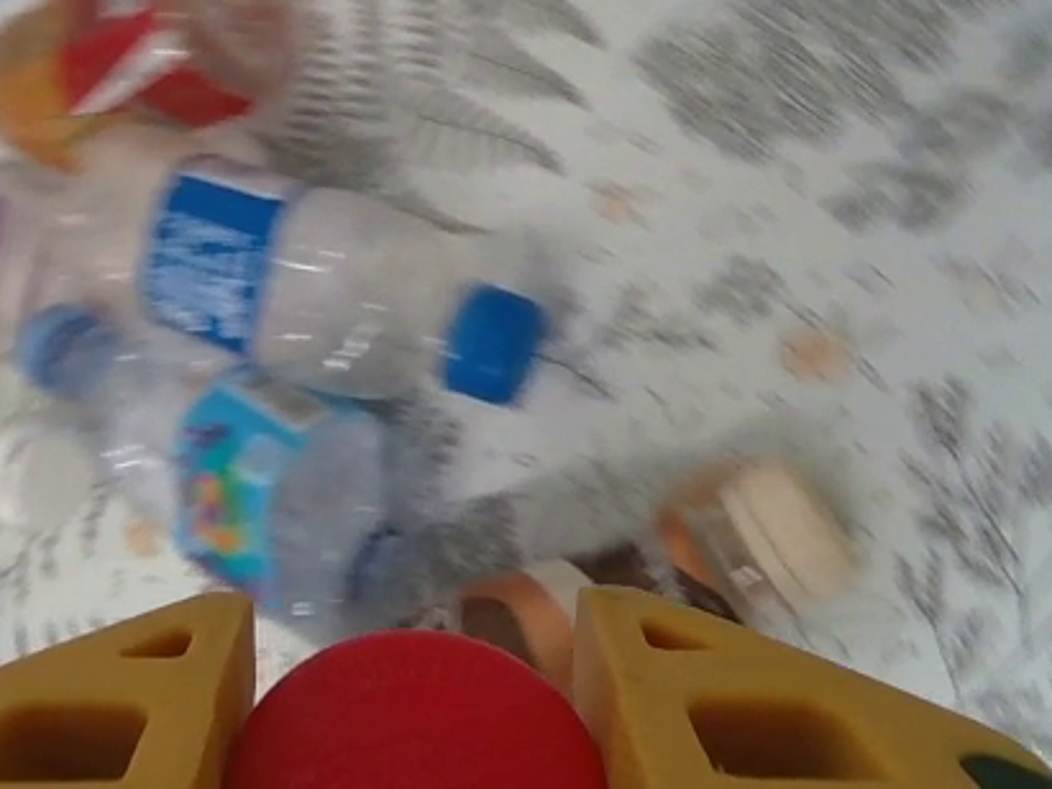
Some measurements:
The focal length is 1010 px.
<question>In top-left-origin pixel coordinates, would checking whether the y of the blue cap at (495, 331) exceeds the y of the red cap at (410, 764) return true?</question>
<answer>no</answer>
<question>With pixel rows counted downward from the top edge, which has the larger row number, the red cap at (410, 764) or the blue cap at (495, 331)?</question>
<answer>the red cap</answer>
<question>Raising the minimum range of a depth filter until one of the blue cap at (495, 331) or the red cap at (410, 764) is dropped, which goes first?</question>
<answer>the red cap</answer>
